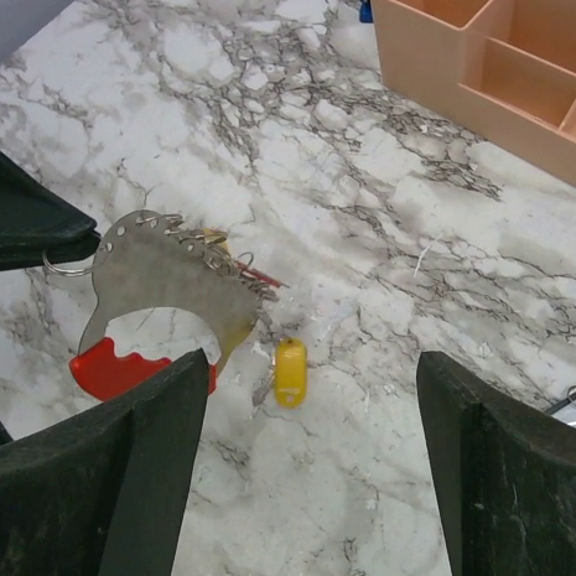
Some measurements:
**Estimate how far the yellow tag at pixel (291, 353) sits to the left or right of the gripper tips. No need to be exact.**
left: 0.02 m

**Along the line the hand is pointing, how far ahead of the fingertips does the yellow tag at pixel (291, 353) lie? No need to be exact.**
0.10 m

